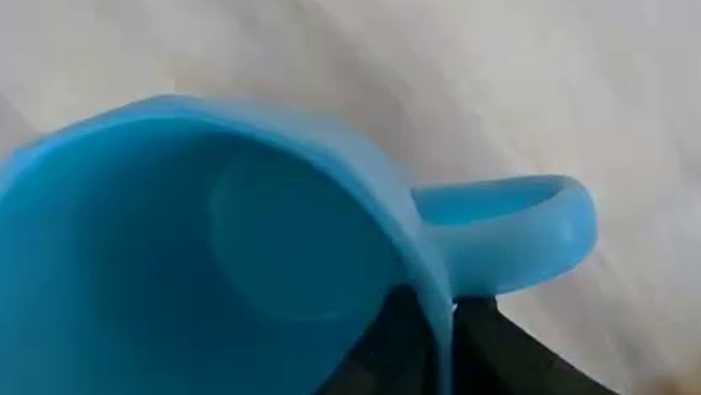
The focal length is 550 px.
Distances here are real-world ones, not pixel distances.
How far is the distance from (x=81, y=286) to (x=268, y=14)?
0.332 feet

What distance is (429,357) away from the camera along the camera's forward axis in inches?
3.10

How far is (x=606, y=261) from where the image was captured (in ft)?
0.640

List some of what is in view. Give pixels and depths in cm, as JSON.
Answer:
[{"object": "blue mug", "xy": [189, 281], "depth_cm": 14.8}]

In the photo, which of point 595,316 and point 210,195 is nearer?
point 210,195

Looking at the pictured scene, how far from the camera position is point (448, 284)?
0.096 meters

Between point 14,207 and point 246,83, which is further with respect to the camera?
point 246,83

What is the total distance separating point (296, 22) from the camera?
0.178m

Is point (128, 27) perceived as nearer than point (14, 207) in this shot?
No

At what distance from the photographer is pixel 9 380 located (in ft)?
0.341

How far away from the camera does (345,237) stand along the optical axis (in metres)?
0.151

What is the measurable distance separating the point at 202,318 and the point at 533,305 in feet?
0.395

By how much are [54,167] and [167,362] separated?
0.185ft

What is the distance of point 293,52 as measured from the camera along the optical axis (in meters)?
0.180

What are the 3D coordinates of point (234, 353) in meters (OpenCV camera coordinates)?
(-0.030, 0.041, 0.145)

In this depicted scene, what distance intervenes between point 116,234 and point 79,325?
0.071 ft

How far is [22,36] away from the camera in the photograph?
0.180 m

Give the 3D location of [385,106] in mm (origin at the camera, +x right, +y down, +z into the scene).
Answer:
(12, -30, 184)
